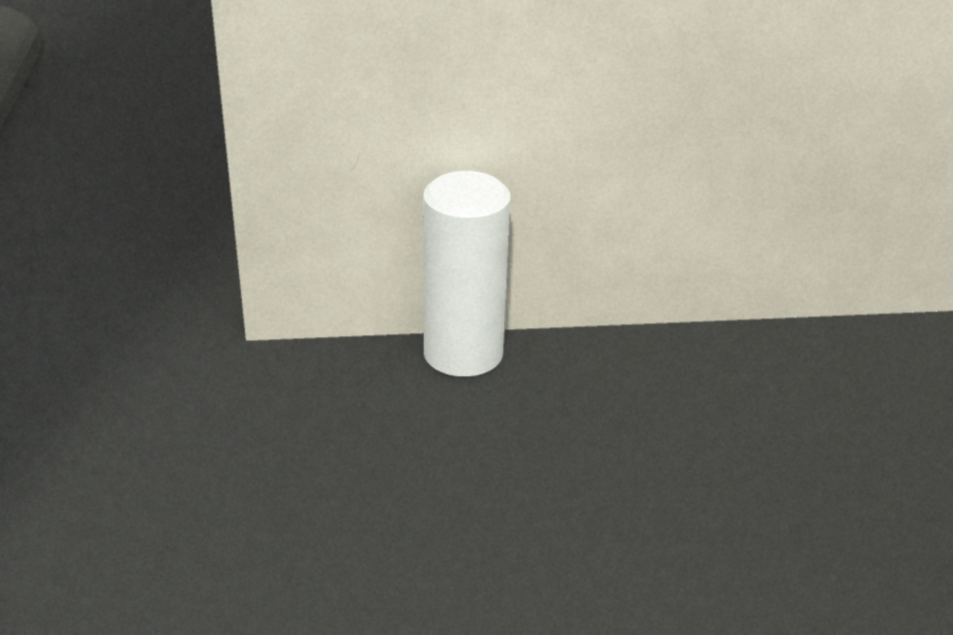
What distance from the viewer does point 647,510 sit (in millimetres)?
253

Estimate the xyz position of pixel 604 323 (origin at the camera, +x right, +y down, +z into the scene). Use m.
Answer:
(0.030, 0.002, 0.303)

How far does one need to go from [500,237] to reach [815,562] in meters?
0.090

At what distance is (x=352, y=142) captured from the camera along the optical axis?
0.268m

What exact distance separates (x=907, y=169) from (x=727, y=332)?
5.5 cm

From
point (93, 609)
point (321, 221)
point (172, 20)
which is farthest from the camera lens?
point (172, 20)

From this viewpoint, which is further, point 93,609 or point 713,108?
point 713,108

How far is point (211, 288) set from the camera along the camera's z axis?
0.312m

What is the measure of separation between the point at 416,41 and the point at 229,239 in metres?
0.096

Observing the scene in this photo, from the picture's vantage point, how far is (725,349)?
0.297 meters

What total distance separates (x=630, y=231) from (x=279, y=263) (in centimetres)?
7.9

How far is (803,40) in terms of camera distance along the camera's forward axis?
265 mm

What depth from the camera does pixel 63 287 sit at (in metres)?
0.311

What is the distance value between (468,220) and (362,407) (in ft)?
0.158

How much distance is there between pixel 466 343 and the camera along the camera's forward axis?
0.279 meters

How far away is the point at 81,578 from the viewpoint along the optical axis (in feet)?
0.772

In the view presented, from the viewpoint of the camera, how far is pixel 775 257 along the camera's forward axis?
0.297 metres

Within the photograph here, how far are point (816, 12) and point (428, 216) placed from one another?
0.090 metres

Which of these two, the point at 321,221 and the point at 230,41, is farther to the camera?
the point at 321,221

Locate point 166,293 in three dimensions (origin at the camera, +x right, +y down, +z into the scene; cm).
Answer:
(-7.5, -0.6, 31.0)

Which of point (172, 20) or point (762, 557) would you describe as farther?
point (172, 20)

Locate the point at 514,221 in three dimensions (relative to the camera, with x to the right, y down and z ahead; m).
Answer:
(0.008, -0.021, 0.284)

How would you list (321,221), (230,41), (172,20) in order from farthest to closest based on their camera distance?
(172,20) → (321,221) → (230,41)
